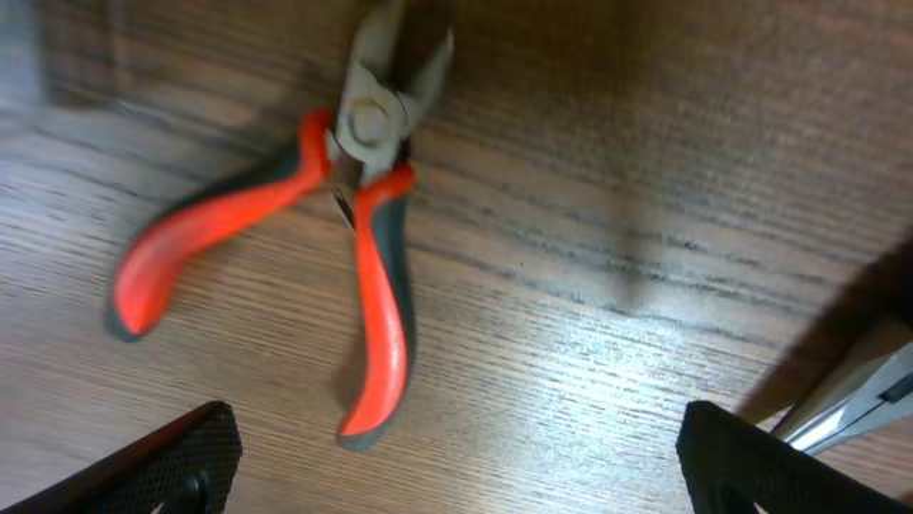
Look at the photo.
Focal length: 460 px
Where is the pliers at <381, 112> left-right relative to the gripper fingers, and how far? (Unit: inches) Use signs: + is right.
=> -0.5
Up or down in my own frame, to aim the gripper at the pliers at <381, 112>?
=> up
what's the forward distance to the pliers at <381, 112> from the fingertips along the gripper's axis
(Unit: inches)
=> 0.8
